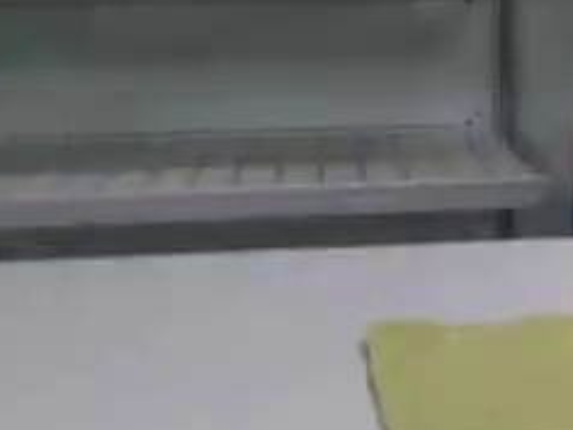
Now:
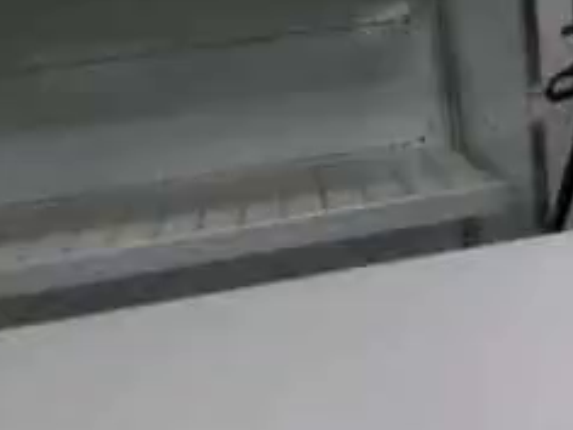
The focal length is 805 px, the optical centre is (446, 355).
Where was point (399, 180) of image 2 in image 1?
[440, 161]
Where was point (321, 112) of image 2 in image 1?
[372, 82]
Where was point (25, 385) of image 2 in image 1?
[42, 319]
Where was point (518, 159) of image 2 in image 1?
[564, 154]
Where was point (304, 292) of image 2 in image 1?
[332, 262]
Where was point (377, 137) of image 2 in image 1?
[424, 114]
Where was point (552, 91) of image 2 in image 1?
out of view
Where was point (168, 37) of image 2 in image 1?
out of view
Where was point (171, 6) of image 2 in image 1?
out of view
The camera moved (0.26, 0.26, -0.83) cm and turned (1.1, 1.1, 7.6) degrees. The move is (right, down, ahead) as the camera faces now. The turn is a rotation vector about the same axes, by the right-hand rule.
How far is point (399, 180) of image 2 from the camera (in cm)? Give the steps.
Same point in image 1: (440, 161)
Lens distortion: small
Without the rotation = (440, 161) rotated by (-1.1, -1.1, -7.6) degrees = (400, 181)
Disparity in x = 400 − 399 = 1 px, too small to triangulate
Depth ≈ 116.7 cm
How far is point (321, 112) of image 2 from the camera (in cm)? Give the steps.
Same point in image 1: (372, 82)
Lens distortion: small
Without the rotation = (372, 82) rotated by (-1.1, -1.1, -7.6) degrees = (323, 112)
Disparity in x = 323 − 321 = 2 px, too small to triangulate
Depth ≈ 136.1 cm
